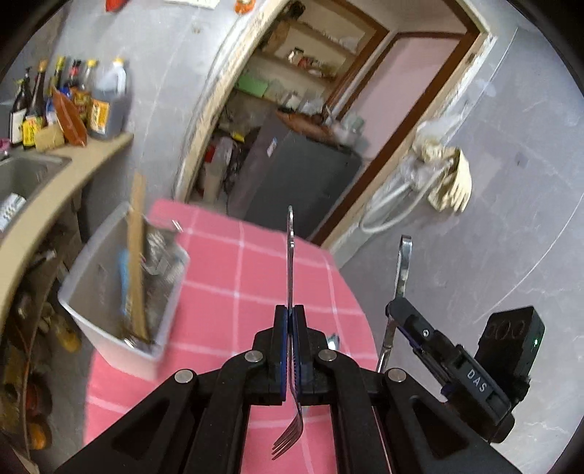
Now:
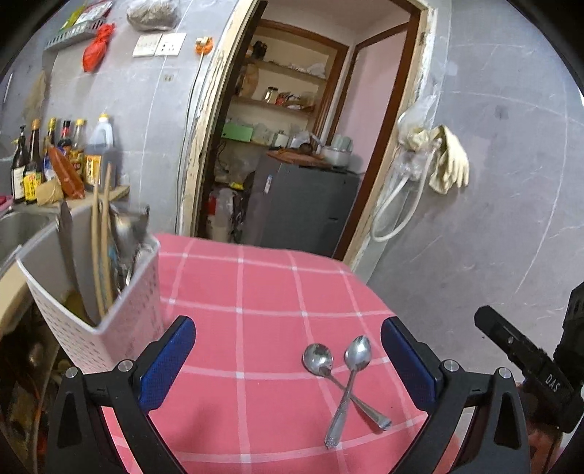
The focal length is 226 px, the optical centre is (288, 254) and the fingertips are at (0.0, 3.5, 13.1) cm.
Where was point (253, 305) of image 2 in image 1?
[249, 291]
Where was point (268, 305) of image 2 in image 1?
[261, 292]
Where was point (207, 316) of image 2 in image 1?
[208, 298]
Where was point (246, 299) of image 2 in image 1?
[244, 285]
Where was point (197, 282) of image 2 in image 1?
[200, 261]
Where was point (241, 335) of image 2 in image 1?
[237, 321]
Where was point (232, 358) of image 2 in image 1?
[228, 343]
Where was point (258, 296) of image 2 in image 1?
[254, 283]
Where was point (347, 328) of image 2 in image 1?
[323, 322]
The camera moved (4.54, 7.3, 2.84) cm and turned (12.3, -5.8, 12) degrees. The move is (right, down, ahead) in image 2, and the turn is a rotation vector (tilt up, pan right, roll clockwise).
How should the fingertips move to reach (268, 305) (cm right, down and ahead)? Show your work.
In image 1: (261, 292)
Lens distortion: small
With the camera's turn undone = (261, 292) rotated by (-12.3, 5.8, -12) degrees = (297, 347)
Parallax in y = 347 - 305 = 42 px
Pixels from centre = 347 - 254 = 93 px
Depth = (focal length * move down - pixels from centre * move ahead) / parallax = (226 * 7.3 - 93 * 2.84) / 42 = (1649.8 - 264.12) / 42 = 1385.68 / 42 = 33.0 cm
Right of the camera ≈ -3.0 cm
Down from the camera ≈ 7.7 cm
Offset = (right, down, depth) - fingertips = (-3.0, 7.7, 33.0) - (0.0, 3.5, 13.1) = (-3.0, 4.2, 19.9) cm
Is that point where the fingertips would close? no
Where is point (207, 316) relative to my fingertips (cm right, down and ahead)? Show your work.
In image 1: (208, 298)
Lens distortion: small
With the camera's turn undone = (208, 298) rotated by (-12.3, 5.8, -12) degrees = (244, 363)
Parallax in y = 363 - 316 = 47 px
Pixels from centre = 363 - 254 = 109 px
Depth = (focal length * move down - pixels from centre * move ahead) / parallax = (226 * 7.3 - 109 * 2.84) / 47 = (1649.8 - 309.56) / 47 = 1340.24 / 47 = 28.5 cm
Right of the camera ≈ -11.0 cm
Down from the camera ≈ 8.5 cm
Offset = (right, down, depth) - fingertips = (-11.0, 8.5, 28.5) - (0.0, 3.5, 13.1) = (-11.0, 5.0, 15.4) cm
Is that point where the fingertips would close? no
